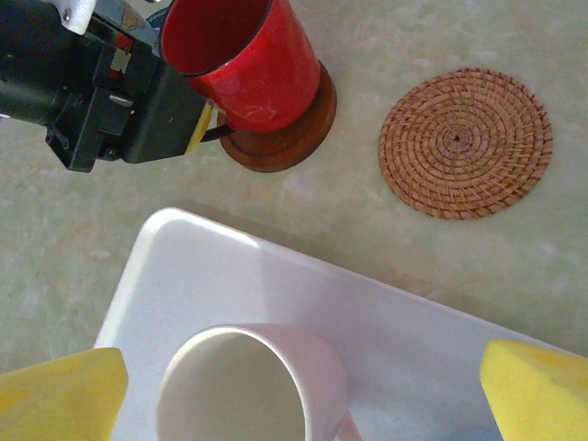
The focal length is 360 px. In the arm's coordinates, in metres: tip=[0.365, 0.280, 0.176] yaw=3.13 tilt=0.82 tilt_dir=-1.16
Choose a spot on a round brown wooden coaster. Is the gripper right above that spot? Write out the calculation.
Round brown wooden coaster: at (285, 138)
Going straight down, the gripper lands at: (400, 340)
Offset right in the picture: about -0.072 m
Offset up in the picture: about 0.155 m
Picture right, in the arm's axes = (cos(yaw), sin(yaw)) = (cos(3.13), sin(3.13)) = (-1.000, 0.012)
Picture up, in the arm's axes = (-sin(yaw), cos(yaw)) = (-0.012, -1.000)
Move = offset right * picture right + offset up * picture up = -0.072 * (-1.000, 0.012) + 0.155 * (-0.012, -1.000) = (0.070, -0.156) m
New position = tip + move = (0.365, 0.280) + (0.070, -0.156) = (0.435, 0.124) m
Distance to move = sqrt(0.070^2 + (-0.156)^2) = 0.171 m
Lined up (within 0.02 m)? 0.171 >= 0.02, so no
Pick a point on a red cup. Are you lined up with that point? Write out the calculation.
Red cup: at (249, 64)
Going straight down, the gripper lands at: (400, 340)
Offset right in the picture: about -0.055 m
Offset up in the picture: about 0.157 m
Picture right, in the arm's axes = (cos(yaw), sin(yaw)) = (cos(3.13), sin(3.13)) = (-1.000, 0.012)
Picture up, in the arm's axes = (-sin(yaw), cos(yaw)) = (-0.012, -1.000)
Move = offset right * picture right + offset up * picture up = -0.055 * (-1.000, 0.012) + 0.157 * (-0.012, -1.000) = (0.053, -0.158) m
New position = tip + move = (0.365, 0.280) + (0.053, -0.158) = (0.418, 0.122) m
Distance to move = sqrt(0.053^2 + (-0.158)^2) = 0.167 m
Lined up (within 0.02 m)? 0.167 >= 0.02, so no
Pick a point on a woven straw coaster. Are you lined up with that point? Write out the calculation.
Woven straw coaster: at (467, 142)
Going straight down, the gripper lands at: (400, 340)
Offset right in the picture: about 0.058 m
Offset up in the picture: about 0.125 m
Picture right, in the arm's axes = (cos(yaw), sin(yaw)) = (cos(3.13), sin(3.13)) = (-1.000, 0.012)
Picture up, in the arm's axes = (-sin(yaw), cos(yaw)) = (-0.012, -1.000)
Move = offset right * picture right + offset up * picture up = 0.058 * (-1.000, 0.012) + 0.125 * (-0.012, -1.000) = (-0.060, -0.124) m
New position = tip + move = (0.365, 0.280) + (-0.060, -0.124) = (0.305, 0.156) m
Distance to move = sqrt((-0.060)^2 + (-0.124)^2) = 0.138 m
Lined up (within 0.02 m)? 0.138 >= 0.02, so no
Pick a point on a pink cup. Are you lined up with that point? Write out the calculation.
Pink cup: at (249, 386)
Going straight down, the gripper lands at: (400, 340)
Offset right in the picture: about -0.089 m
Offset up in the picture: about -0.026 m
Picture right, in the arm's axes = (cos(yaw), sin(yaw)) = (cos(3.13), sin(3.13)) = (-1.000, 0.012)
Picture up, in the arm's axes = (-sin(yaw), cos(yaw)) = (-0.012, -1.000)
Move = offset right * picture right + offset up * picture up = -0.089 * (-1.000, 0.012) + (-0.026) * (-0.012, -1.000) = (0.089, 0.025) m
New position = tip + move = (0.365, 0.280) + (0.089, 0.025) = (0.454, 0.305) m
Distance to move = sqrt(0.089^2 + 0.025^2) = 0.092 m
Lined up (within 0.02 m)? 0.092 >= 0.02, so no
